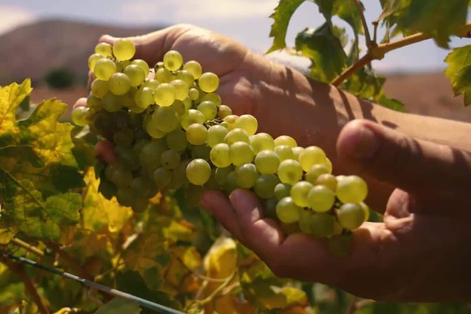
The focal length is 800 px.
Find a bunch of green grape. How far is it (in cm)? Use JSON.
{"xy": [209, 148], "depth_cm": 49.6}
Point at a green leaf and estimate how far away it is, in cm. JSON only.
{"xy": [322, 52], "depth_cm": 62.4}
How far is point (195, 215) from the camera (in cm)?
74.1
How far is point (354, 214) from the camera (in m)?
0.41
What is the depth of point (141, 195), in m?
0.53
